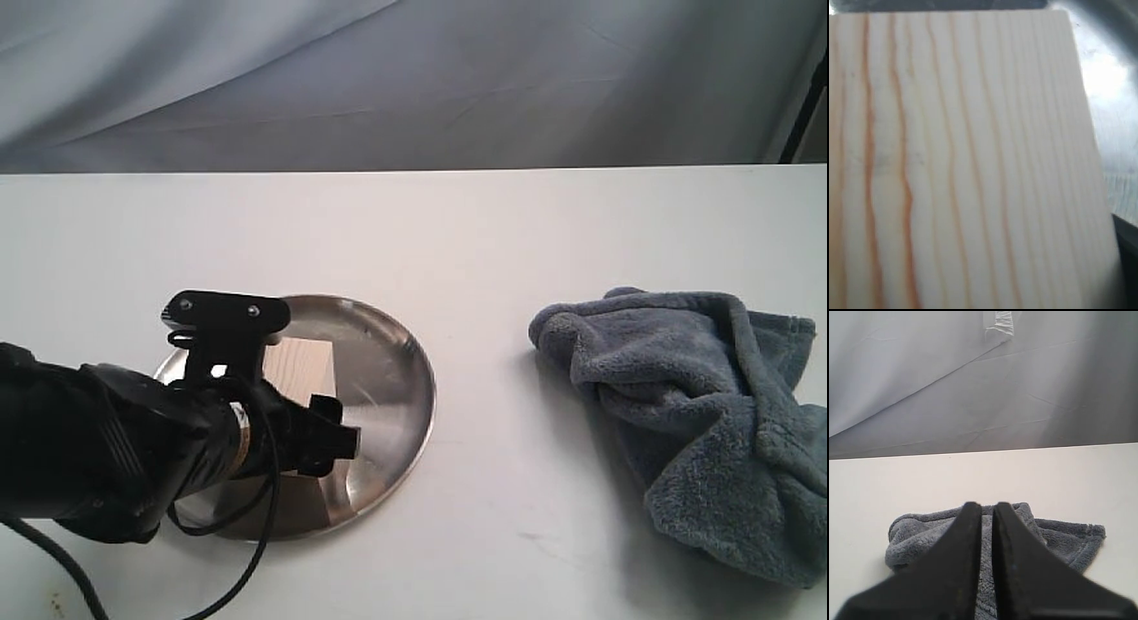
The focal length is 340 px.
Counting only the direction the gripper points, the plate @ (1123, 123) is ahead of the jaw tips by 52 millimetres.
The wooden cube @ (937, 172) lies at roughly 80 millimetres from the camera.
For the TCP to aim directly at the plate @ (1123, 123), the required in-plane correction is 86 millimetres to the right and 21 millimetres up.
Measured sideways from the fingers, the position of the wooden cube @ (937, 172) is 1 millimetre to the left.
